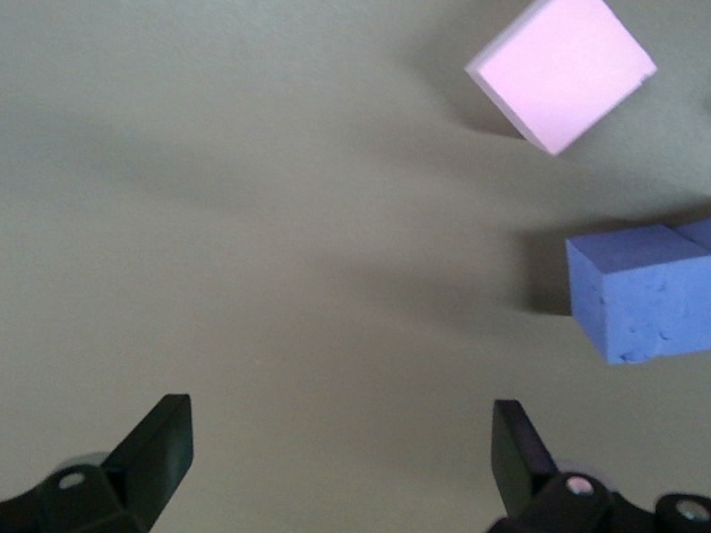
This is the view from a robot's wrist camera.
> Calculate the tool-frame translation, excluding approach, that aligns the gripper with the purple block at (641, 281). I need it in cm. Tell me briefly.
Shift 15.8 cm to the right and 2.4 cm up.
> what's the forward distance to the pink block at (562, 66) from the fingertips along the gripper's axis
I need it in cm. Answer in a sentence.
The forward offset of the pink block at (562, 66) from the gripper's fingertips along the gripper's axis is 9.6 cm.
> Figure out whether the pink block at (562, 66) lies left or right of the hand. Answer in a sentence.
To bring the tool in line with the pink block at (562, 66), nudge it right.
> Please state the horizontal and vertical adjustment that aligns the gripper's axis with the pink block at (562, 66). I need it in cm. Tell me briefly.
Shift 10.2 cm to the right and 13.4 cm up.
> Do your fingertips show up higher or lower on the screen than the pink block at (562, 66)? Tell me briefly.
In the image, the fingertips appear lower than the pink block at (562, 66).
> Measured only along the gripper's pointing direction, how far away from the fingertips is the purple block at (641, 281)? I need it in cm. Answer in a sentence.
Only counting the approach direction, the purple block at (641, 281) is forward of the fingertip plane by 12.0 cm.
